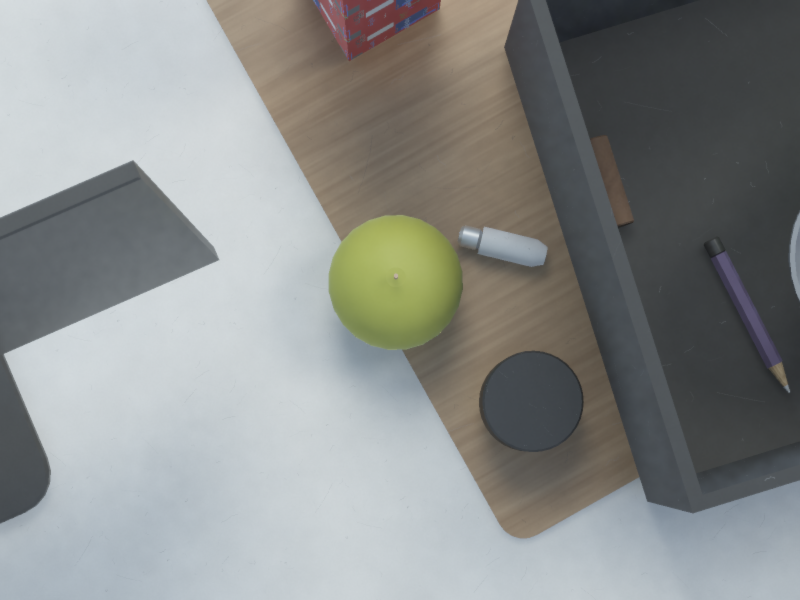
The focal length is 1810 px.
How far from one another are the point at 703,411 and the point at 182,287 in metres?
0.336

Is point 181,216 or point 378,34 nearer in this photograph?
point 181,216

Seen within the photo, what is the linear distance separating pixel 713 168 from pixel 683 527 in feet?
0.742

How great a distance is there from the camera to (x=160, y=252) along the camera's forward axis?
2.934 feet

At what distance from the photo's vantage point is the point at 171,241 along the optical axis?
875 millimetres

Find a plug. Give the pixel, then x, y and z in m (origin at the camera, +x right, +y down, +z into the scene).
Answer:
(503, 245), at (0.064, -0.034, 1.123)

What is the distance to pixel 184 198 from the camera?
45.04 inches

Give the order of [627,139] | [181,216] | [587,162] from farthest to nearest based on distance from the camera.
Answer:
[627,139] → [587,162] → [181,216]

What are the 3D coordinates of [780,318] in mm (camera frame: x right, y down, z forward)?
(238, 12, 1135)

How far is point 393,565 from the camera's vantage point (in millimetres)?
1128

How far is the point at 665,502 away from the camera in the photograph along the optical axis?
1.049 metres

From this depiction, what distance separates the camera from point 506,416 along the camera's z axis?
1087mm

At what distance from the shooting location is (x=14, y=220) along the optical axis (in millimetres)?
690

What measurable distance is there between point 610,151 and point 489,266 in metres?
0.104

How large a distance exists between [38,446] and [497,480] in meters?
0.286

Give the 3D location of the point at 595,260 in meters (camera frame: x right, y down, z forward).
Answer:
(0.112, -0.023, 1.034)

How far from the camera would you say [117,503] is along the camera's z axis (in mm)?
1130

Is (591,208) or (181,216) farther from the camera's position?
(591,208)
